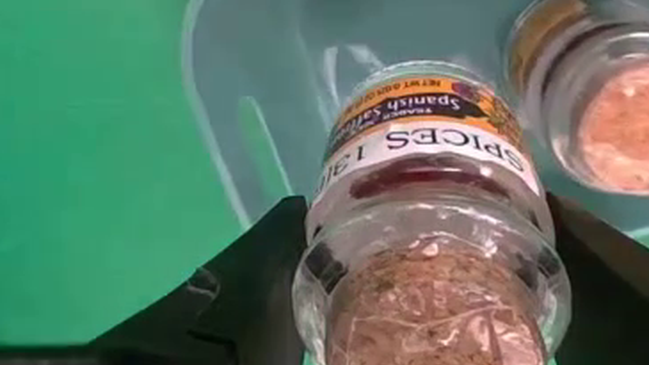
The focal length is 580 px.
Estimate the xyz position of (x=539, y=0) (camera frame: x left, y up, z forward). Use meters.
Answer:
(-0.064, 0.053, 0.162)

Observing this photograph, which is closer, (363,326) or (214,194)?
(363,326)

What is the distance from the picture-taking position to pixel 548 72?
0.442 feet

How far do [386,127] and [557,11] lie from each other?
0.083 metres

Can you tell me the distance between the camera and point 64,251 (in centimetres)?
23.5

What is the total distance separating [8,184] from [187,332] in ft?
0.628

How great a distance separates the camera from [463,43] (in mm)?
174

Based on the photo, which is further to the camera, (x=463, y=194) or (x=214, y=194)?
(x=214, y=194)

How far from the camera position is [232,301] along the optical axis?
6.9cm

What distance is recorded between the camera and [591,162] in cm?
12.4

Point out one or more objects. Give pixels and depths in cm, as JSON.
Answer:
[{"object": "cork-topped spice jar", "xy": [424, 264], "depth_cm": 7.5}]

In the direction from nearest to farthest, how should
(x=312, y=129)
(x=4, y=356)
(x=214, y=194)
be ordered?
(x=4, y=356) < (x=312, y=129) < (x=214, y=194)

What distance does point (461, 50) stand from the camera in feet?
0.574

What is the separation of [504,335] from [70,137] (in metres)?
0.181

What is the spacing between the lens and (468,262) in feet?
0.246

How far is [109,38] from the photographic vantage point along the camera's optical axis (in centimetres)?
19.2

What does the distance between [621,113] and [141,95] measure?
0.151 meters

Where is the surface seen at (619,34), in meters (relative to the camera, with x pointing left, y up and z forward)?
(-0.065, 0.032, 0.119)
